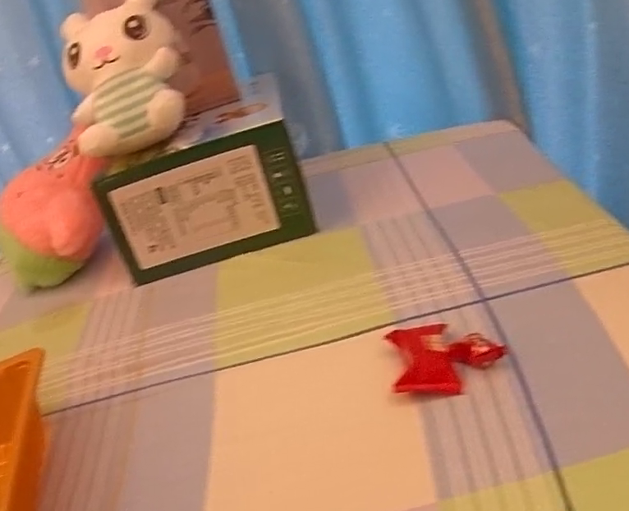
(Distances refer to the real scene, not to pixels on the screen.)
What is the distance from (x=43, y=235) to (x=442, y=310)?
444 mm

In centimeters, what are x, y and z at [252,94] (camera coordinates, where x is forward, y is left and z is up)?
(71.0, 7.1, 19.2)

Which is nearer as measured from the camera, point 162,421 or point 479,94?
point 162,421

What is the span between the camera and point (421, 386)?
0.396 meters

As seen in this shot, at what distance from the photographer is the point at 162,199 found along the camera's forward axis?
59.9cm

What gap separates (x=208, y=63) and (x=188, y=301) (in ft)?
0.919

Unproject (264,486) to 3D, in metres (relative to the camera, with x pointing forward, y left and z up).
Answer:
(0.367, 0.032, -0.144)

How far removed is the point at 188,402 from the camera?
0.456 m

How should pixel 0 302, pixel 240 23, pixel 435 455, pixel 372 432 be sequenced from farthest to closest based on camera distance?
pixel 240 23 > pixel 0 302 > pixel 372 432 > pixel 435 455

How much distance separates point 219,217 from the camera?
61.4 centimetres

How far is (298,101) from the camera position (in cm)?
83.5

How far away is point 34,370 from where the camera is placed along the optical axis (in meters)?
0.438

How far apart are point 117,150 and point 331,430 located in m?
0.368

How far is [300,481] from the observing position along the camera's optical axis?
0.364 meters

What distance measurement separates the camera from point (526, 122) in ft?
2.580

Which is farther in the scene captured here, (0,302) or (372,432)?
(0,302)

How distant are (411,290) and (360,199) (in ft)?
0.657

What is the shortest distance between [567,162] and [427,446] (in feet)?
2.207

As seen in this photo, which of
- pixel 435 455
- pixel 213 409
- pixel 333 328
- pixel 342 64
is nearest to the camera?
pixel 435 455

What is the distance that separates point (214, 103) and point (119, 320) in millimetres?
274

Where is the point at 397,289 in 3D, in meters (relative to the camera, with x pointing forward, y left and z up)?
(0.513, -0.069, -0.028)

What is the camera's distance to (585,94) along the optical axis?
0.837 meters

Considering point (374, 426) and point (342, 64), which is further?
point (342, 64)
